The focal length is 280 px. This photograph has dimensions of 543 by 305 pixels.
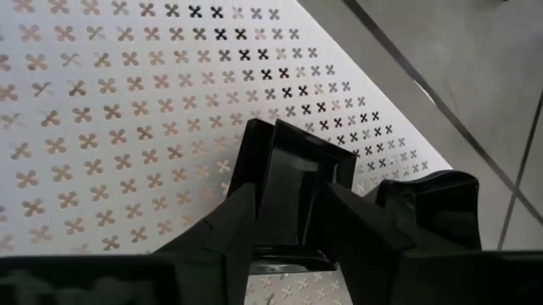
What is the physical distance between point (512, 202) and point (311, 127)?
2.825 m

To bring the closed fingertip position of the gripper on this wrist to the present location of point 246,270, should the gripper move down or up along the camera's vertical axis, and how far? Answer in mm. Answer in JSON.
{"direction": "down", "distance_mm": 20}

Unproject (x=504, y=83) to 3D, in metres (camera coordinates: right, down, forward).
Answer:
(1.862, -0.530, 2.177)

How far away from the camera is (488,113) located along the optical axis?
2.065 metres

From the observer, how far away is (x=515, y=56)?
2260mm

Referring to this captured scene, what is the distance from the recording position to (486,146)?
6.706ft

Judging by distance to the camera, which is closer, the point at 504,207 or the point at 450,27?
the point at 450,27

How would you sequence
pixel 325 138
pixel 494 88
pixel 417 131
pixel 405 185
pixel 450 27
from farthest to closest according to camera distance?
1. pixel 494 88
2. pixel 450 27
3. pixel 417 131
4. pixel 325 138
5. pixel 405 185

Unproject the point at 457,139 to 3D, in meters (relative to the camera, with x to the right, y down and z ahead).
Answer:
(1.275, -0.073, 1.867)

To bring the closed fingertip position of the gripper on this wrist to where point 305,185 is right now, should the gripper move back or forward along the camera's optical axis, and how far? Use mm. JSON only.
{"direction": "forward", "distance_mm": 32}

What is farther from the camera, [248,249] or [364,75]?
[364,75]

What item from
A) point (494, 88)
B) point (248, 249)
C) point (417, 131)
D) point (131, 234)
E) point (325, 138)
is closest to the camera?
point (248, 249)

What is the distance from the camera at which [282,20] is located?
0.524 feet

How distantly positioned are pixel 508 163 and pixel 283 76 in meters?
2.776

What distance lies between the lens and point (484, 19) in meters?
2.061

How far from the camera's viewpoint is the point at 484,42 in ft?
6.713

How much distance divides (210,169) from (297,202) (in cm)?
4.7

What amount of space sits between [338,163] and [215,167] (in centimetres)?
6.5

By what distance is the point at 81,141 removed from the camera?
0.115 m

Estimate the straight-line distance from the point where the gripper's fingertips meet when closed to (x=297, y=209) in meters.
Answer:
0.032

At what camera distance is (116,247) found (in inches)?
4.75

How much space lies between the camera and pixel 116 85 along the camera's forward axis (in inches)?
4.79

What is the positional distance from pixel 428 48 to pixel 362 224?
2.044 meters

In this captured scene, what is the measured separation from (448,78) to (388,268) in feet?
7.159

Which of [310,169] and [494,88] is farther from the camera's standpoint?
[494,88]

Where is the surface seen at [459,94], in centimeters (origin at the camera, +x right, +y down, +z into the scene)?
(130.6, -38.4, 189.3)

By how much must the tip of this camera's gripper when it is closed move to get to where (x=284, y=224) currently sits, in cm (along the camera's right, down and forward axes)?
(-0.4, 1.8, 2.6)
